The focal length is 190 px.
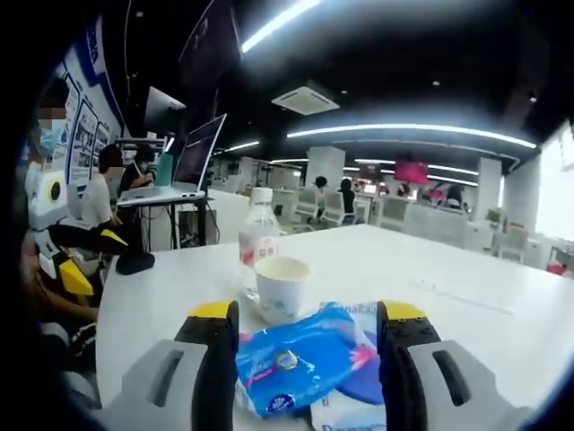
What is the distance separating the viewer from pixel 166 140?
331.8 centimetres

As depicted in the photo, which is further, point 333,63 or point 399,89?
point 399,89

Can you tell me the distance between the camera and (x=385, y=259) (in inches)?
21.12

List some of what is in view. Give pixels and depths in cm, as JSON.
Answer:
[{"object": "tissue packet", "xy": [300, 359], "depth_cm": 12.9}, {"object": "bottle", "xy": [257, 241], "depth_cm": 26.6}]

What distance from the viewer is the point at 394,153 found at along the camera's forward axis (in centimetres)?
432.8

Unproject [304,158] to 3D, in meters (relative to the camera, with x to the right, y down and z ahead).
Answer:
(-0.028, -1.671, 5.023)

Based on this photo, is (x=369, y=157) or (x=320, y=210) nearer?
(x=320, y=210)

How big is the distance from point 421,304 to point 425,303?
0.011 m

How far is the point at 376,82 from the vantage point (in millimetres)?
2257

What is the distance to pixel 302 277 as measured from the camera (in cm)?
22.8

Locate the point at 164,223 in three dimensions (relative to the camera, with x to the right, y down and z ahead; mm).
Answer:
(-1283, 30, 1389)

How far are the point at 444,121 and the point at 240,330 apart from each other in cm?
436.6

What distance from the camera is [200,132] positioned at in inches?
22.61

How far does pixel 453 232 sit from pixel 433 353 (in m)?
1.268

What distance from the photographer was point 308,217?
11.988 feet

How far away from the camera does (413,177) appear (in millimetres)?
2859

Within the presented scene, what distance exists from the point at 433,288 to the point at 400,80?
3001 millimetres

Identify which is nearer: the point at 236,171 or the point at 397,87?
the point at 397,87
